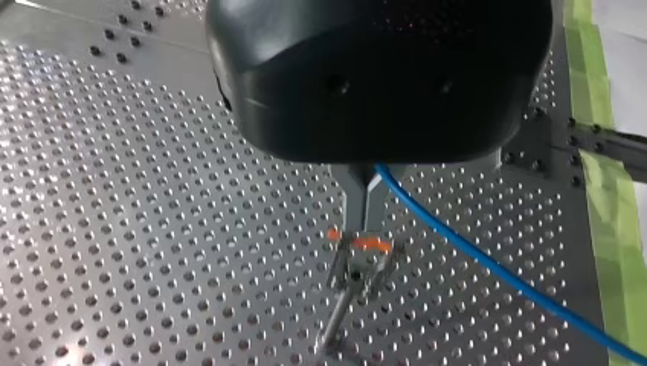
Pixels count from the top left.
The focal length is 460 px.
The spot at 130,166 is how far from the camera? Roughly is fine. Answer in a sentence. The camera sees the spot at 130,166 at a depth of 42cm.
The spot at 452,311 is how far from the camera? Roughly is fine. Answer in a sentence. The camera sees the spot at 452,311 at a depth of 39cm.
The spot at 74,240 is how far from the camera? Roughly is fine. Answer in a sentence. The camera sees the spot at 74,240 at a depth of 38cm.
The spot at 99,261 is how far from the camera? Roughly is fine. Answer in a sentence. The camera sees the spot at 99,261 at a depth of 37cm.
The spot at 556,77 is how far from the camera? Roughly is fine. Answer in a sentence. The camera sees the spot at 556,77 at a depth of 58cm.
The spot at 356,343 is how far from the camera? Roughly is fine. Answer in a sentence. The camera sees the spot at 356,343 at a depth of 36cm.
